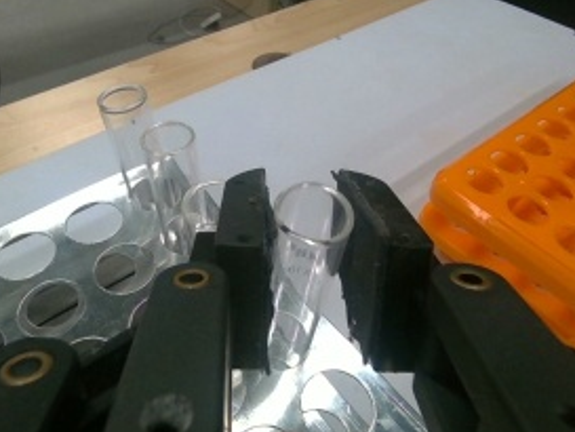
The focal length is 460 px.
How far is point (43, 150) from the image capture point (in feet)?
1.01

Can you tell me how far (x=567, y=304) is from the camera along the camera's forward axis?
0.19 metres

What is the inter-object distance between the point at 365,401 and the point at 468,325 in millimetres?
66

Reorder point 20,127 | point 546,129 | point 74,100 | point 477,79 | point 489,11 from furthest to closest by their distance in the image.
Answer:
point 489,11
point 477,79
point 74,100
point 20,127
point 546,129

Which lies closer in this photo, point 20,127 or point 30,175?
point 30,175

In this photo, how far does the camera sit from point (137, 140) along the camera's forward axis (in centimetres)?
12.9

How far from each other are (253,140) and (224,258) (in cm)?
22.9

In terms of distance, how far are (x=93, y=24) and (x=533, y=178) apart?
1.94 meters

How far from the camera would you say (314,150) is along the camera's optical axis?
0.980 ft

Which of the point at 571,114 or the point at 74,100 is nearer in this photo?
the point at 571,114

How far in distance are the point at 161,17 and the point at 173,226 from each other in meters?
1.95

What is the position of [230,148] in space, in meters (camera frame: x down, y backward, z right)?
(-0.044, -0.293, -0.037)

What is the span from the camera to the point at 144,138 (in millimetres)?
123

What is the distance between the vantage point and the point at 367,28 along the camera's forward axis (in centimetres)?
41.8

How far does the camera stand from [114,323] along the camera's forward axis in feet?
0.42

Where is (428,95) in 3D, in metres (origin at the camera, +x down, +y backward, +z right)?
(-0.091, -0.351, 0.106)

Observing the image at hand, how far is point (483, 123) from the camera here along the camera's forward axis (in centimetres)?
33.3
